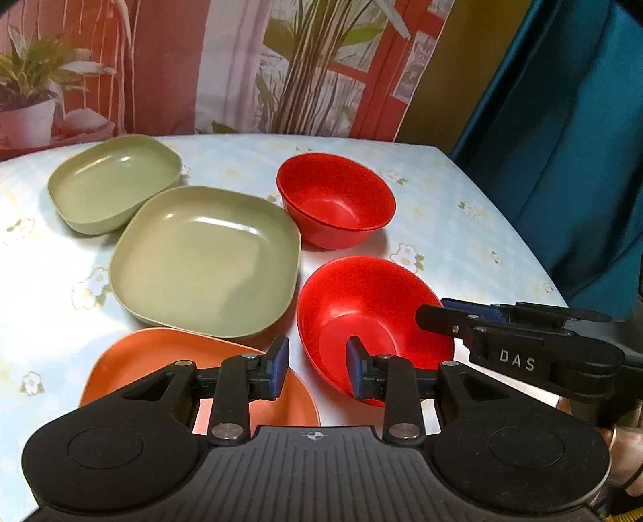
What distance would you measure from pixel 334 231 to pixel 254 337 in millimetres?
104

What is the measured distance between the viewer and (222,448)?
5.3 cm

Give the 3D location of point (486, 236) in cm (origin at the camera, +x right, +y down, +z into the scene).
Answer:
(24.6, -5.1, 39.3)

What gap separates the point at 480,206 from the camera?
45.0 centimetres

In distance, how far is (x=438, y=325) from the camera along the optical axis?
0.186 m

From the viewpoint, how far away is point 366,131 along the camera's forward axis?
52.3 centimetres

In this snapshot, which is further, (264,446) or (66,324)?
(66,324)

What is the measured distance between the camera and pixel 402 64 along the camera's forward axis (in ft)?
1.369

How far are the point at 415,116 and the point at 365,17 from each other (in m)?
0.244

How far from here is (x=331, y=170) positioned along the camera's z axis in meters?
0.300

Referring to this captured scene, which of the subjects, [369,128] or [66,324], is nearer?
[66,324]

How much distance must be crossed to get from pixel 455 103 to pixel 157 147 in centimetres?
58.9

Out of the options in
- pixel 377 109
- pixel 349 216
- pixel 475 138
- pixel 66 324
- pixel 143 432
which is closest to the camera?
pixel 143 432

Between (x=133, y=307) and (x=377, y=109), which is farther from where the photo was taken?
(x=377, y=109)

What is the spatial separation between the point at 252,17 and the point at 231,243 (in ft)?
1.086

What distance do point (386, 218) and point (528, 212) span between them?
35.0 centimetres

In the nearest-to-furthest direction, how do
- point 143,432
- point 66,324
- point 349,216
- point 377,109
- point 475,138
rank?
point 143,432, point 66,324, point 349,216, point 377,109, point 475,138

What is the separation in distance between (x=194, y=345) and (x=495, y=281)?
1.105 ft

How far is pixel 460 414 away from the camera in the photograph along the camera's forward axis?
0.062 meters

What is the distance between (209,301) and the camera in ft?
0.694

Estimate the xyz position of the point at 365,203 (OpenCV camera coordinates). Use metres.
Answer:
(0.049, -0.069, 0.305)

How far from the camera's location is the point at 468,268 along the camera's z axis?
0.329m

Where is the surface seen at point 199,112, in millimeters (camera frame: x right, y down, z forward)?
(-187, -254, 412)
